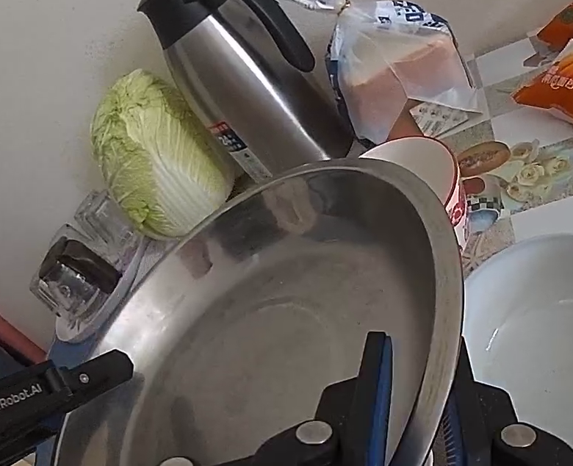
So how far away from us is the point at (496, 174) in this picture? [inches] Depth: 12.9 inches.
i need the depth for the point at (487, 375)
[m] 0.211 metres.
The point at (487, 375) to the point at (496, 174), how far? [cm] Best guess: 18.1 centimetres.
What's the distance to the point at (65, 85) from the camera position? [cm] 64.4 centimetres, roughly.
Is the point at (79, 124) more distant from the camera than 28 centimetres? yes
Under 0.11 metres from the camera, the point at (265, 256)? no
